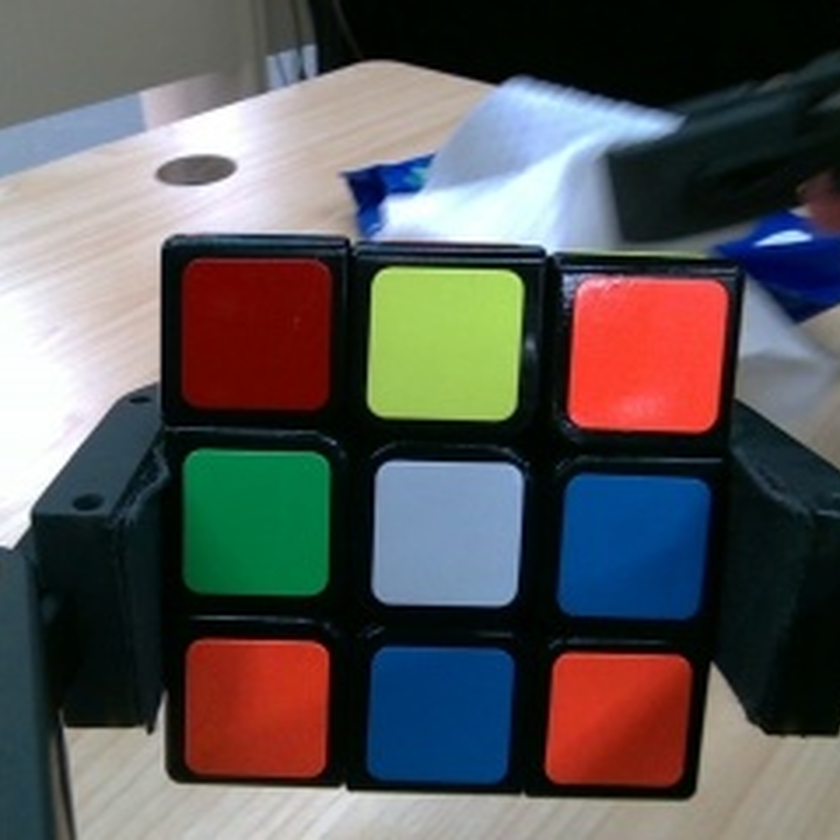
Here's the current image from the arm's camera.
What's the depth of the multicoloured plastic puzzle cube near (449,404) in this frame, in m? roughly 0.080m
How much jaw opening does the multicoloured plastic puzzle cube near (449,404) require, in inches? roughly 2.3in
